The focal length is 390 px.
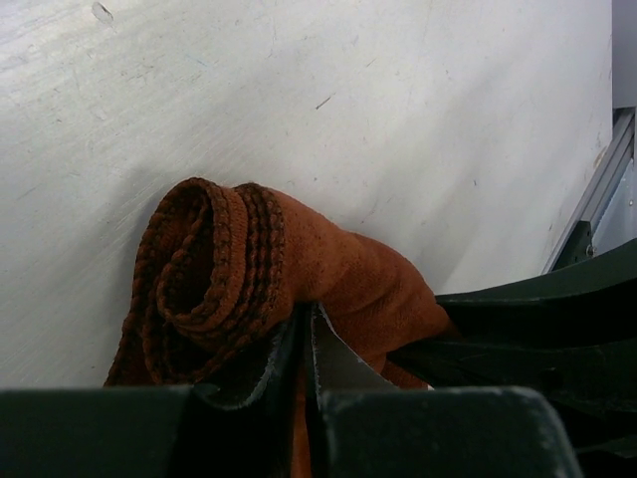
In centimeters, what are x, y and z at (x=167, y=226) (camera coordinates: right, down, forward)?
(-4.9, -0.5, 12.0)

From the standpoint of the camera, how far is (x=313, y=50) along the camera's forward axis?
6.05 inches

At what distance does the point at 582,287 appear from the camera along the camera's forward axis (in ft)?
0.481

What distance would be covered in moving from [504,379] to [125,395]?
14.3 cm

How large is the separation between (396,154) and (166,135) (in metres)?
0.117

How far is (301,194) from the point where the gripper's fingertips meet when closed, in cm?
4.6

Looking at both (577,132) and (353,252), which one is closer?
(353,252)

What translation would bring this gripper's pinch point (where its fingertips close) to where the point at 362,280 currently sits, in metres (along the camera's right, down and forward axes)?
(0.023, -0.009, 0.005)

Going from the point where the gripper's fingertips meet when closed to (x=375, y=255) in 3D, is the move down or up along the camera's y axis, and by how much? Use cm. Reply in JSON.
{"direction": "up", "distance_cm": 1.9}

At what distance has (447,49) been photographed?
21.4cm

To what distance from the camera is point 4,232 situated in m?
0.099

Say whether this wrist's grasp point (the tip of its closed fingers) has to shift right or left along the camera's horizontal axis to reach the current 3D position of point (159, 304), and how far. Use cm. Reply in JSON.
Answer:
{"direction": "left", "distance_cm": 4.0}

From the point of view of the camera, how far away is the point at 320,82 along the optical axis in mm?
159

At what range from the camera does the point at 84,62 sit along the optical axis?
0.104 m

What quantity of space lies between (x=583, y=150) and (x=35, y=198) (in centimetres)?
47.5

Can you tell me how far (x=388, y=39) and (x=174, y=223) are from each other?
0.133 metres

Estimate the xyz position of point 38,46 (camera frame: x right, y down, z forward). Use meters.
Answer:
(-0.072, -0.049, 0.097)

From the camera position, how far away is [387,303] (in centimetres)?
16.2

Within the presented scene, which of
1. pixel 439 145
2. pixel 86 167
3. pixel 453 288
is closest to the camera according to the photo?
pixel 86 167

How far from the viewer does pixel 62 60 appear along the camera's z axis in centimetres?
10.1

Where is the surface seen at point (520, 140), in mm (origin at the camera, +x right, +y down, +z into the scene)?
(150, -78, 296)

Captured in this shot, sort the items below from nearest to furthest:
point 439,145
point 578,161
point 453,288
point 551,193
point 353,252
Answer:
point 353,252
point 439,145
point 453,288
point 551,193
point 578,161

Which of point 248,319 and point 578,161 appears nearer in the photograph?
point 248,319

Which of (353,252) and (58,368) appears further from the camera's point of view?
(353,252)

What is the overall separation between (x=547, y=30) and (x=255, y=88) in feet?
0.909

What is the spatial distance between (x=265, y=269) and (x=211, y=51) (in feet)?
0.245

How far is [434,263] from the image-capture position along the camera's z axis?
0.242m
